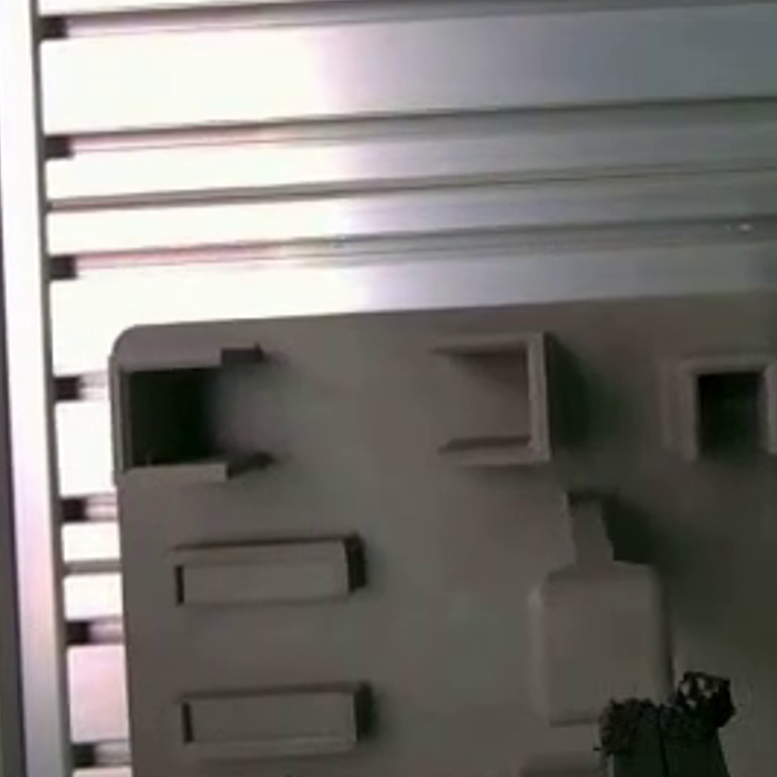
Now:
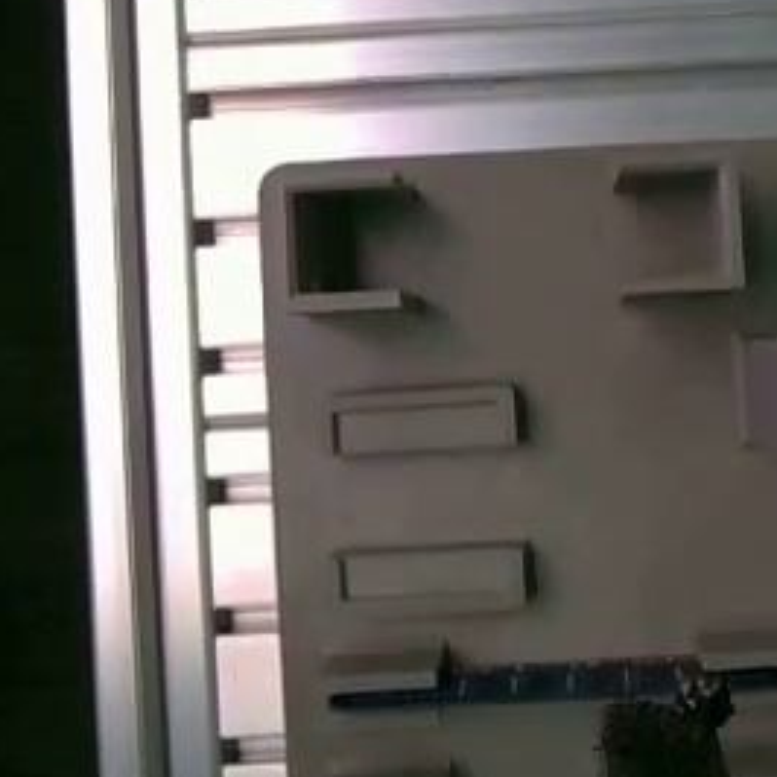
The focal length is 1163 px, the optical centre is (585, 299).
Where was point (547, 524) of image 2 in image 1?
[380, 668]
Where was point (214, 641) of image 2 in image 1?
[72, 775]
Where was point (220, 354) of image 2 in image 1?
[81, 502]
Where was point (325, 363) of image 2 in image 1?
[169, 520]
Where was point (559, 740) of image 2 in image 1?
out of view
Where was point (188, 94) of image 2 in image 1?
[49, 258]
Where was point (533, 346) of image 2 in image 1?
[369, 499]
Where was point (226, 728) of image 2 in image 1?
out of view
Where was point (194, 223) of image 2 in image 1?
[54, 381]
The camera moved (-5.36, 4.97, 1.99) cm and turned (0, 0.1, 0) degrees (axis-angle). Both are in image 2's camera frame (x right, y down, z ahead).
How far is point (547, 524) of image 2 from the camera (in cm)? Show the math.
Same point in image 1: (380, 668)
Lens distortion: small
Without the rotation = (380, 668) rotated by (0, -0.1, 0) degrees = (378, 668)
Parallax in x = 378 - 547 = -169 px
Pixels from centre = 378 - 585 = -207 px
Depth = (focal length * move right - pixels from centre * move ahead) / parallax = (1163 * (-5.36) - (-207) * 1.99) / (-169) = (-6233.68 - (-411.93)) / (-169) = -5821.75 / (-169) = 34.4 cm
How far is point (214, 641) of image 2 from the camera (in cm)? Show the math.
Same point in image 1: (72, 775)
Lens distortion: small
Without the rotation = (72, 775) rotated by (0, -0.1, 0) degrees = (70, 775)
Parallax in x = 70 - 214 = -144 px
Pixels from centre = 70 - 585 = -515 px
Depth = (focal length * move right - pixels from centre * move ahead) / parallax = (1163 * (-5.36) - (-515) * 1.99) / (-144) = (-6233.68 - (-1024.85)) / (-144) = -5208.83 / (-144) = 36.2 cm
